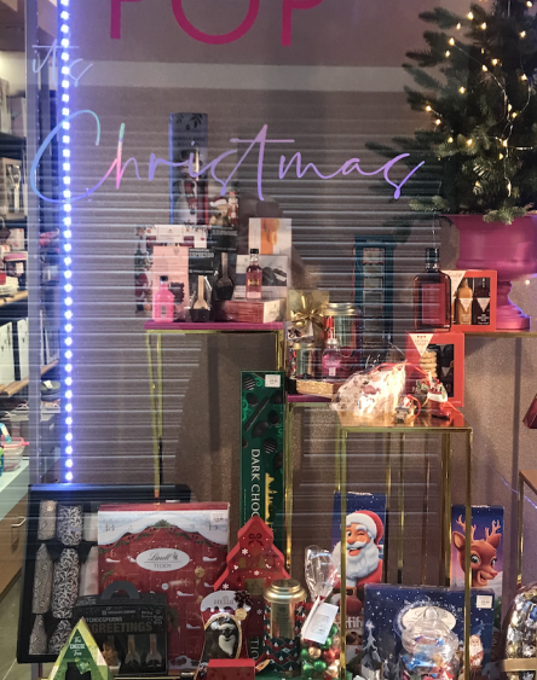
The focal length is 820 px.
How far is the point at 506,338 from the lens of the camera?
93.7 inches

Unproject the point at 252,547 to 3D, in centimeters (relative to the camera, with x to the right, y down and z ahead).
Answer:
(-4, 52, 212)

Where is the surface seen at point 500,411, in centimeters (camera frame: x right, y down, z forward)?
(68, 21, 240)

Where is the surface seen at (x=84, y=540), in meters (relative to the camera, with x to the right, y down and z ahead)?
(-0.46, 0.50, 2.15)

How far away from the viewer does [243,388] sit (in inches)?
84.4

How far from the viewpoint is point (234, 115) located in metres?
2.16

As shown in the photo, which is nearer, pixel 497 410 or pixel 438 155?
pixel 438 155

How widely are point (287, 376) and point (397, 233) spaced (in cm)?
48

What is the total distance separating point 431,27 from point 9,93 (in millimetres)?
1204

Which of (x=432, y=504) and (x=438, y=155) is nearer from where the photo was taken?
(x=438, y=155)

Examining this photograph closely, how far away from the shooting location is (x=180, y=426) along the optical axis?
7.56ft

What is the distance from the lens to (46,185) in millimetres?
2169

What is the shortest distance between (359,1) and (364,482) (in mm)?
1314

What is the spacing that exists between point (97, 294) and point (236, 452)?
1.90ft

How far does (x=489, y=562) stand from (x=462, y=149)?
1073 millimetres

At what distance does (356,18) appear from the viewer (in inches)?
84.4

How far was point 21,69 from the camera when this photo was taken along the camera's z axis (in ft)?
7.48

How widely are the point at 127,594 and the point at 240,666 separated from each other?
36 cm

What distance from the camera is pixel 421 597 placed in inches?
78.8

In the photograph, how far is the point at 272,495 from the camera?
220 cm
